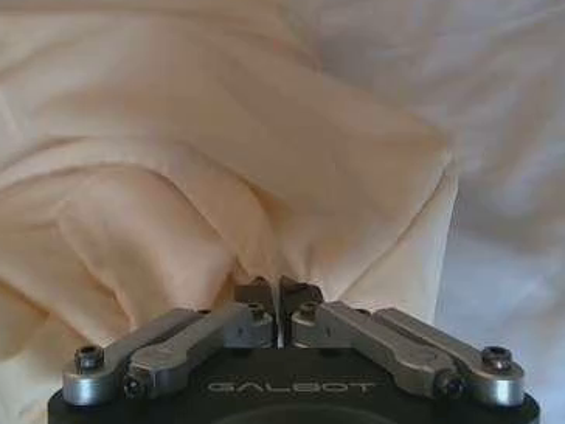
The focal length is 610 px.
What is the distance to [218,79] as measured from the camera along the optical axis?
0.881 ft

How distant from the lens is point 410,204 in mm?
244

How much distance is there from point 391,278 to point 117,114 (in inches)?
5.24

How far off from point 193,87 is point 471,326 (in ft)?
0.49

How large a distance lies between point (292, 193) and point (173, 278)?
0.06 metres

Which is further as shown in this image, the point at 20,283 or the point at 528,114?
the point at 528,114

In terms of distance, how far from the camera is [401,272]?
0.24 metres

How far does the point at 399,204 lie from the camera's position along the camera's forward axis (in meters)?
0.24

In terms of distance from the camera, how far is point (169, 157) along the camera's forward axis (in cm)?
24.5

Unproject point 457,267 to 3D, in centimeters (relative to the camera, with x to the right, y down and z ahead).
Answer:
(7.2, 2.3, 26.2)

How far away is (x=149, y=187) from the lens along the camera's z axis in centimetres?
24.2

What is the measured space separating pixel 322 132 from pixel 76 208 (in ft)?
0.36

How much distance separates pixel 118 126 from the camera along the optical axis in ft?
0.83

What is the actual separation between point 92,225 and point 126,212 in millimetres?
17

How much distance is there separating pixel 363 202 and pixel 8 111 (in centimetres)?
16.7

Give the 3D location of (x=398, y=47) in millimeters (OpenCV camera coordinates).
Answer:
(78, -111, 407)

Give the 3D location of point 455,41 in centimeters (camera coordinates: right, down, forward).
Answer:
(11.5, -11.4, 40.3)

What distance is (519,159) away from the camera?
313 millimetres

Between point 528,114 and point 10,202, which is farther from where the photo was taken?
point 528,114

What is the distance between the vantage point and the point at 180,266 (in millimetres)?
226

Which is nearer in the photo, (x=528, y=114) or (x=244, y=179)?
(x=244, y=179)
